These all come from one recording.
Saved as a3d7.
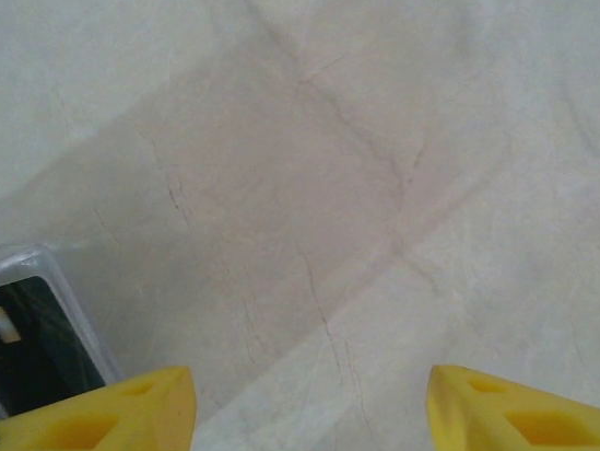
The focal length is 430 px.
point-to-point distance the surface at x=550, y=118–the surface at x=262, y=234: 17.3 centimetres
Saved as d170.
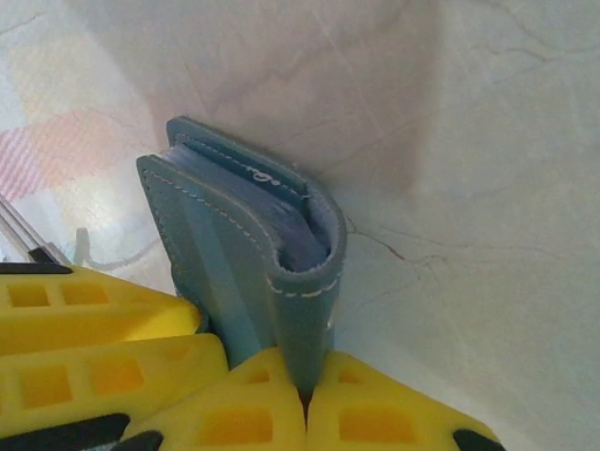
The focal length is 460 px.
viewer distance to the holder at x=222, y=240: 9.3 centimetres
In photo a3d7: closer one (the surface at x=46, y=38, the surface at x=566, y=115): The surface at x=46, y=38
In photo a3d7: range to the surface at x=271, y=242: 18.3 centimetres
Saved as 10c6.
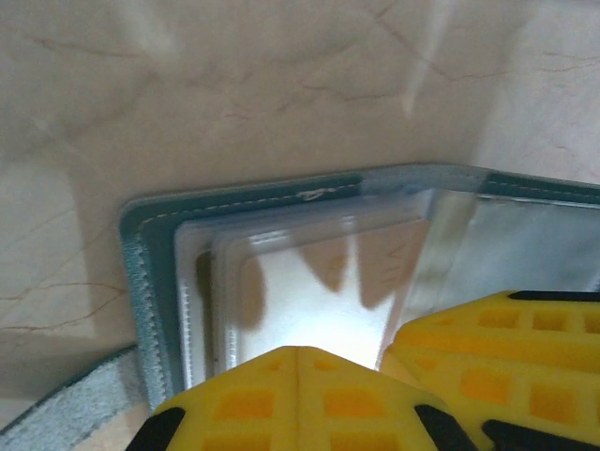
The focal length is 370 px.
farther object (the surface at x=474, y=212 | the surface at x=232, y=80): The surface at x=474, y=212
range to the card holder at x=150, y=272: 8.0 centimetres
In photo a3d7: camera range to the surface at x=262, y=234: 18.2 centimetres
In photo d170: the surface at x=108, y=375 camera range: 9.1 centimetres
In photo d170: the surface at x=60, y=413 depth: 7.8 centimetres
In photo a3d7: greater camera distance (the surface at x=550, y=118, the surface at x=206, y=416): The surface at x=550, y=118
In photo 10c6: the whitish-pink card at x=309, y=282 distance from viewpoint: 9.3 centimetres
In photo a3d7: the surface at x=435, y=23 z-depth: 20.2 centimetres
